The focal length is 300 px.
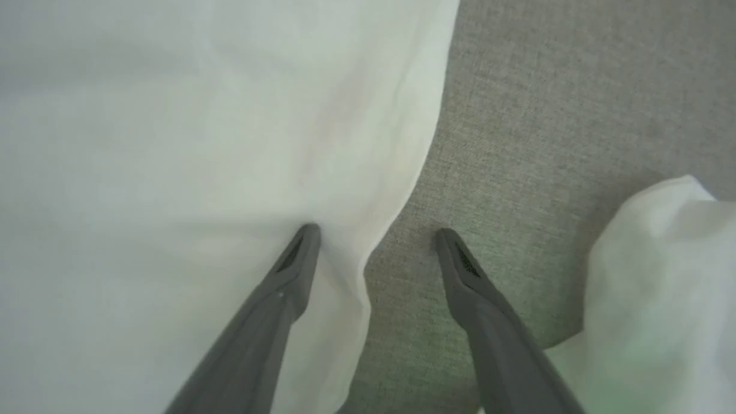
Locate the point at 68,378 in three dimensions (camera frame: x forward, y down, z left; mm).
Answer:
(95, 59, 103)

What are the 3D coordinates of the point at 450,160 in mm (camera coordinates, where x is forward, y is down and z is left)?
(109, -17, -31)

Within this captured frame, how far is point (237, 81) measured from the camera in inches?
3.97

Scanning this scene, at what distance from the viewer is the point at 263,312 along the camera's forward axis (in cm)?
7.3

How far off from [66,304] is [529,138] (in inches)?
6.90

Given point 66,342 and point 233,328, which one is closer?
point 233,328

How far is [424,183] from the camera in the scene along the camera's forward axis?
0.109m

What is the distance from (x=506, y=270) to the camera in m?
0.111

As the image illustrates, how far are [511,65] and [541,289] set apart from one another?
3.37 inches

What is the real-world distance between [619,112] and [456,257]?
8.9 cm

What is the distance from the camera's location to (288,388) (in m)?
0.106

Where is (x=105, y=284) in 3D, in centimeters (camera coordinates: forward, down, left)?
(9.8, 2.7, 9.0)

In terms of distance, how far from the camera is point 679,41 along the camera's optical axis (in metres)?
0.116

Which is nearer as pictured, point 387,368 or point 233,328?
point 233,328

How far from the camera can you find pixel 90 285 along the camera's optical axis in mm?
97

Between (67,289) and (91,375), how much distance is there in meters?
0.031

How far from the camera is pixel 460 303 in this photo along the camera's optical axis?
0.085 m

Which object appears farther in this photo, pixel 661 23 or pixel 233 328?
pixel 661 23

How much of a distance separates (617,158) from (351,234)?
0.106 metres

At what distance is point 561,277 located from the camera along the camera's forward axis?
0.113 m
